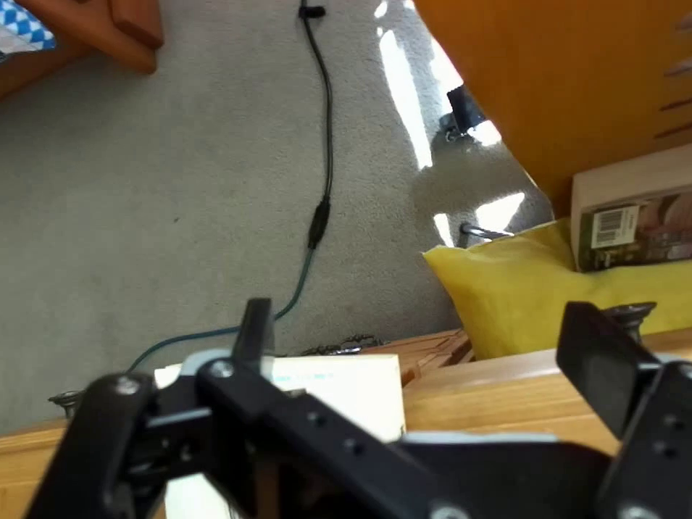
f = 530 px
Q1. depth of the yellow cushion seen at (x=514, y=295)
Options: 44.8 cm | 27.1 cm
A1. 44.8 cm

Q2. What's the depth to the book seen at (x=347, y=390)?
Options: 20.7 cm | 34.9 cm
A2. 20.7 cm

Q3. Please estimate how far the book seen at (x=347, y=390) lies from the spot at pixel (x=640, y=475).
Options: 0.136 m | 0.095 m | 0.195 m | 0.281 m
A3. 0.136 m

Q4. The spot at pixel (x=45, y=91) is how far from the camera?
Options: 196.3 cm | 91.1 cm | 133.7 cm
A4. 133.7 cm

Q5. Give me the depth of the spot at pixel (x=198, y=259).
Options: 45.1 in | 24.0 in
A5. 45.1 in

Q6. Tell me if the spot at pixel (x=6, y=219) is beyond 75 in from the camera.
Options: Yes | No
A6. No

